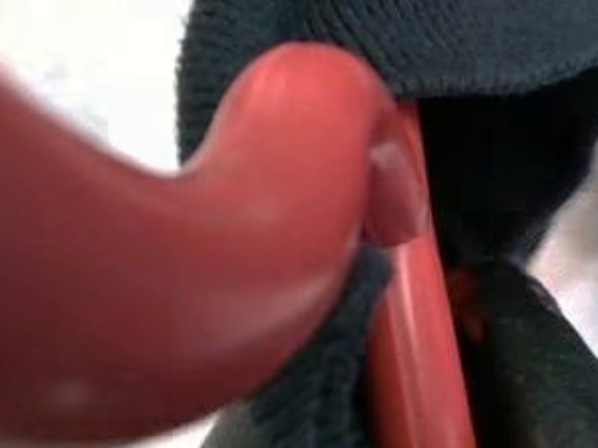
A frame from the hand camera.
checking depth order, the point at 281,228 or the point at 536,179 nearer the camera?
point at 281,228
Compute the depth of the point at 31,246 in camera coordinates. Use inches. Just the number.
2
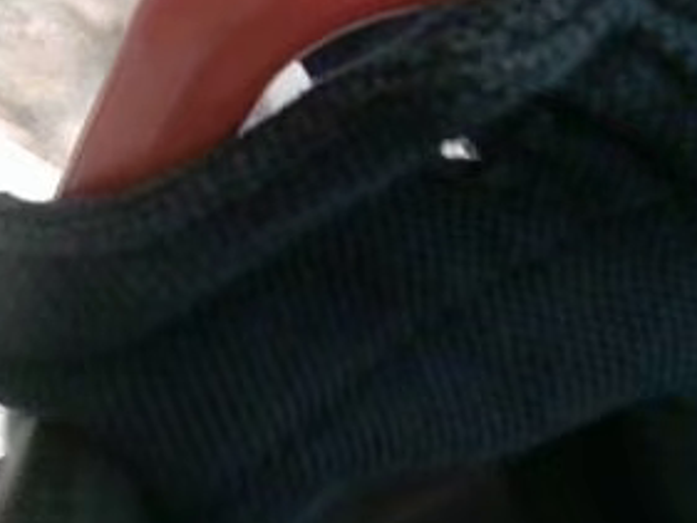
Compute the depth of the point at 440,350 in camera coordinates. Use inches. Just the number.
3
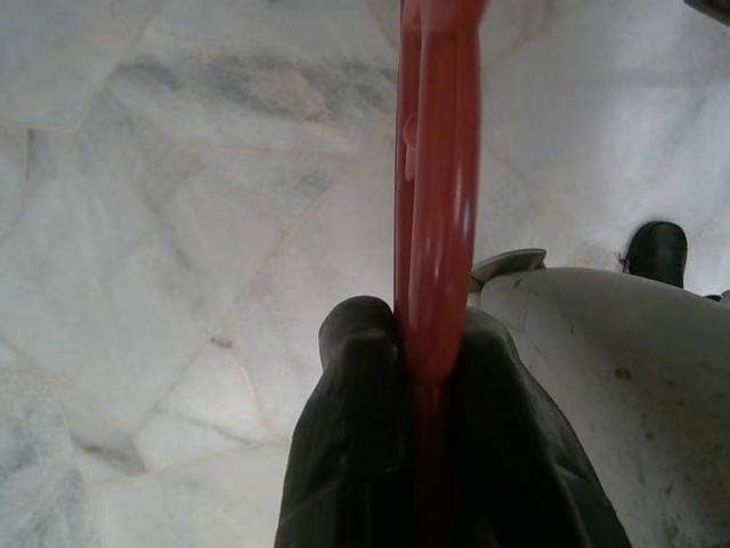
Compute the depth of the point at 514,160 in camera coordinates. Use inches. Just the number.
24
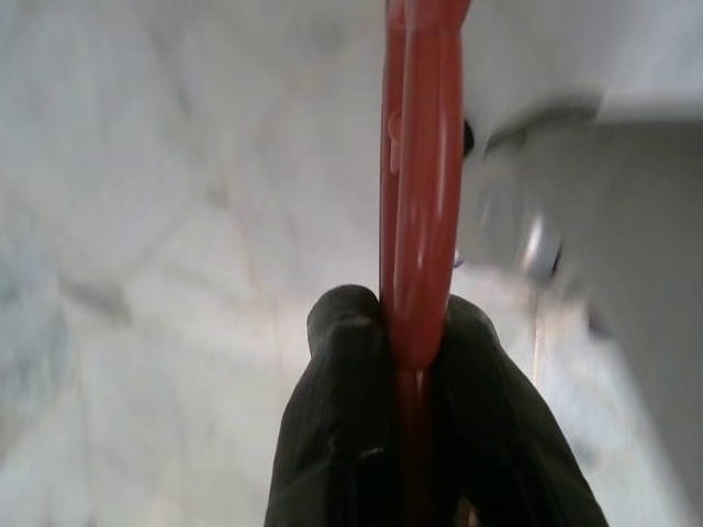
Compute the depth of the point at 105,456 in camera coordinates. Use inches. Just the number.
31
